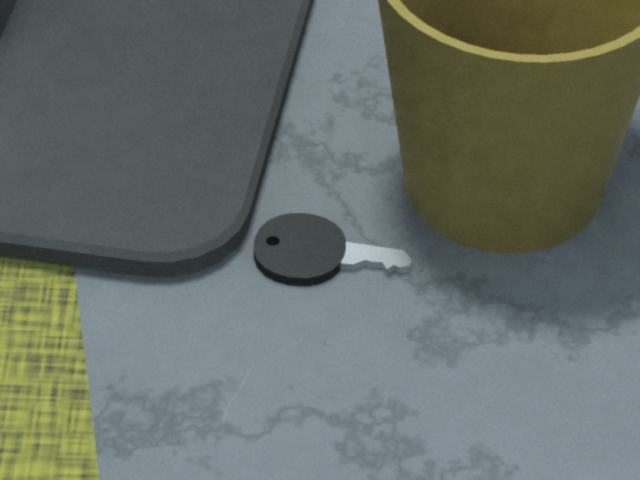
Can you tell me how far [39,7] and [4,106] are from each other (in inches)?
1.89

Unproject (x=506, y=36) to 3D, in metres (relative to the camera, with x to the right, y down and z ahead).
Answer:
(0.056, -0.061, 0.686)

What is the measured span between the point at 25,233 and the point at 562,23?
0.554 ft

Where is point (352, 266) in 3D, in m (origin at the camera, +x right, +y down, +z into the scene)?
(0.009, 0.008, 0.657)

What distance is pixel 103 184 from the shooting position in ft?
2.193

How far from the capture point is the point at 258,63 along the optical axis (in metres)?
0.709

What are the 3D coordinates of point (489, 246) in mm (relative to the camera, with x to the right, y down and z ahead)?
(49, 2, 663)

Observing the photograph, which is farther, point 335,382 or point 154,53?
point 154,53

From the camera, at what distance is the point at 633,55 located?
0.612m

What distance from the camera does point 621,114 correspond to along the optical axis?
63.4 cm

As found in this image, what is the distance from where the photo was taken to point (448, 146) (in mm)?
636

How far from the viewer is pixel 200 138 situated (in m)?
0.683

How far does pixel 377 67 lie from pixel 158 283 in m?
0.116

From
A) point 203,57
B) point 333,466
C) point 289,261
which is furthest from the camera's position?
point 203,57

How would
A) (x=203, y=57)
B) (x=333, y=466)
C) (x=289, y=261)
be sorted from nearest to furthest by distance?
(x=333, y=466), (x=289, y=261), (x=203, y=57)

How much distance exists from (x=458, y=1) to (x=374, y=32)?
0.066m

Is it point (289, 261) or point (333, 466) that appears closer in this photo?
point (333, 466)

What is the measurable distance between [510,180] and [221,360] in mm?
94

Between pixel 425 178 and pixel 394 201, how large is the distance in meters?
0.026

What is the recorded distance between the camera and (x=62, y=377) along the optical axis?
62.8 cm

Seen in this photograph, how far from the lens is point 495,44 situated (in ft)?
2.254

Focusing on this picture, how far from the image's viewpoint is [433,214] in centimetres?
66.6
